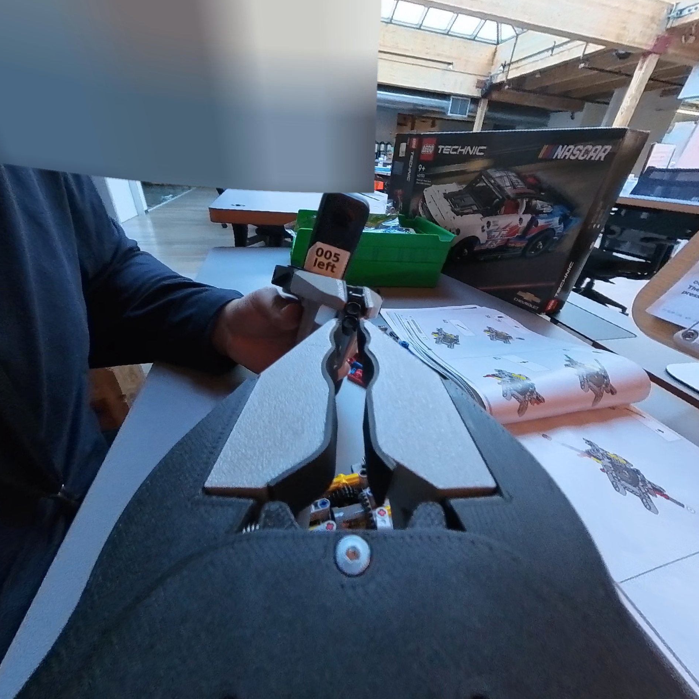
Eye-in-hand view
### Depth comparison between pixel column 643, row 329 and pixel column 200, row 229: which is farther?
Pixel column 200, row 229, by depth.

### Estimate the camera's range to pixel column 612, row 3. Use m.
Around 4.4 m.

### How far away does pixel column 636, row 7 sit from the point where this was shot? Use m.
Estimated at 4.4 m.

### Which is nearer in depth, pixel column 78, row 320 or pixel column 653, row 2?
It's pixel column 78, row 320.

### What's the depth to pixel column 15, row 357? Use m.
0.2 m or so.

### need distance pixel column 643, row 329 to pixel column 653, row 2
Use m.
Approximately 7.9 m.

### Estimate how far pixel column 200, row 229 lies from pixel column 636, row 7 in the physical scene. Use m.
About 7.3 m apart.

